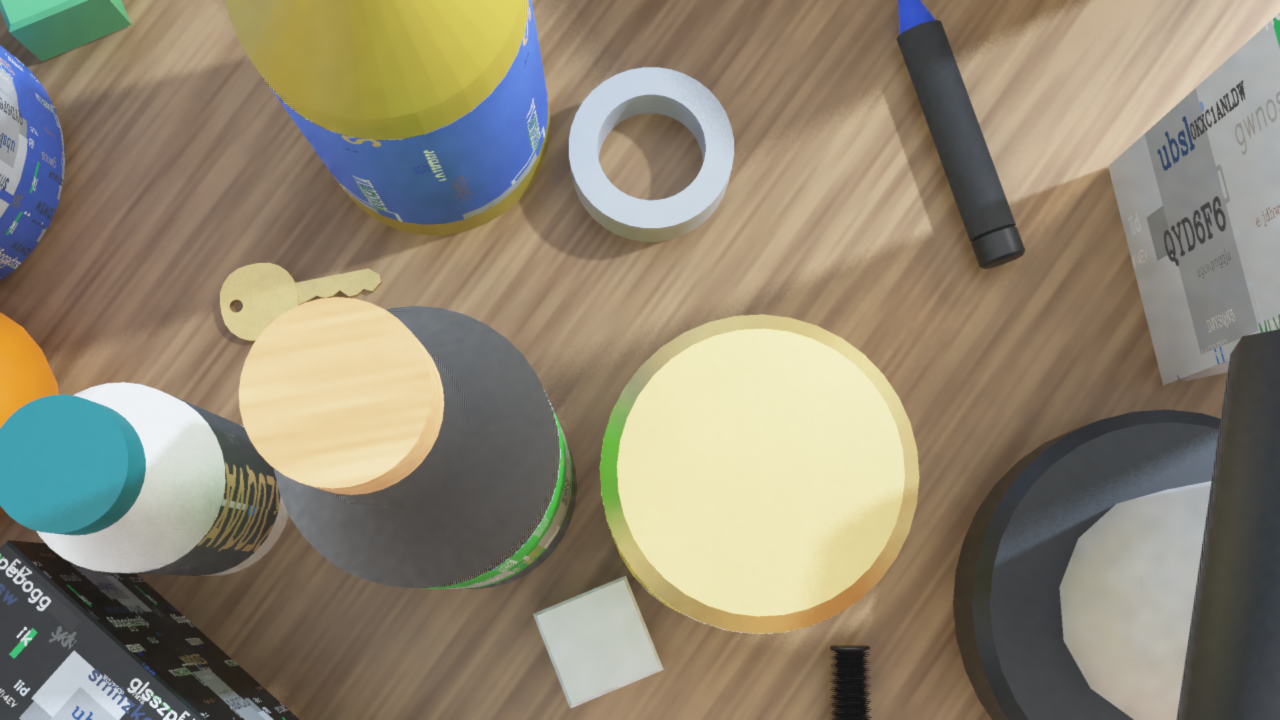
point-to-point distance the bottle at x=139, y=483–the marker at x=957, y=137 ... 10 inches
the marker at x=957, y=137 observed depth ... 19 inches
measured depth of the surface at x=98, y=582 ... 17 inches
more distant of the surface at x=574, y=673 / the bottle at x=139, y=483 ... the surface at x=574, y=673
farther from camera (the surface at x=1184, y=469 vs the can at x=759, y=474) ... the surface at x=1184, y=469
